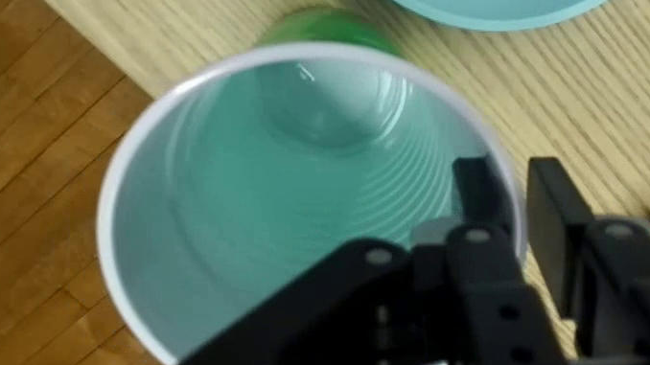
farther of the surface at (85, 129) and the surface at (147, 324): the surface at (85, 129)
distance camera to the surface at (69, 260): 1189 millimetres
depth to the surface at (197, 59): 264 millimetres
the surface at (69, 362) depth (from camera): 1280 millimetres
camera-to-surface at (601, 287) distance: 114 millimetres
